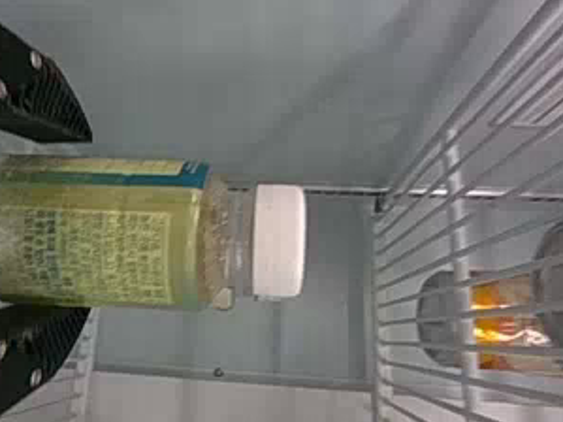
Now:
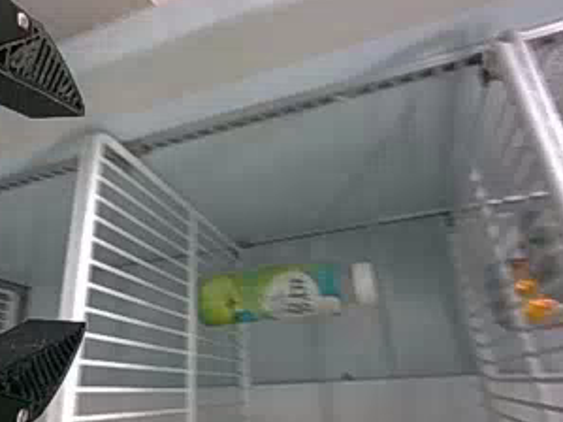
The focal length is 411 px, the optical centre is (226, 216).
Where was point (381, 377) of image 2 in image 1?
[258, 380]
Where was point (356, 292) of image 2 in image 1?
[257, 283]
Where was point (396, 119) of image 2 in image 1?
[383, 26]
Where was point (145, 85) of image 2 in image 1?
out of view
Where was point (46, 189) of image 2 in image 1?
out of view
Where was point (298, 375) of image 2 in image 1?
[157, 363]
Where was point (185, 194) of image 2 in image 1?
hidden
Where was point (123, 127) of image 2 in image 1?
out of view
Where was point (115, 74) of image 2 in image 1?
out of view
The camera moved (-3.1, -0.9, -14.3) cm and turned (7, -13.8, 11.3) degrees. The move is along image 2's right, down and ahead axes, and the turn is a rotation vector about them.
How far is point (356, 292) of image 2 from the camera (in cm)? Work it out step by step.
Same point in image 1: (257, 283)
Lens distortion: small
Without the rotation = (257, 283) rotated by (-7, 13.8, -11.3) degrees = (381, 323)
Shift in y = 323 - 292 = 31 px
Pixels from centre = 323 - 216 = 107 px
Depth = (focal length * move down - pixels from centre * move ahead) / shift = (411 * (-0.9) - 107 * (-14.3)) / 31 = (-369.9 - (-1530.1)) / 31 = 1160.2 / 31 = 37.4 cm
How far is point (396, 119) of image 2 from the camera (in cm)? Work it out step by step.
Same point in image 1: (383, 26)
Lens distortion: small
Without the rotation = (383, 26) rotated by (-7, 13.8, -11.3) degrees = (456, 28)
Shift in y = 28 - 119 = -91 px
Pixels from centre = 28 - 216 = -188 px
Depth = (focal length * move down - pixels from centre * move ahead) / shift = (411 * (-0.9) - (-188) * (-14.3)) / (-91) = (-369.9 - 2688.4) / (-91) = -3058.3 / (-91) = 33.6 cm
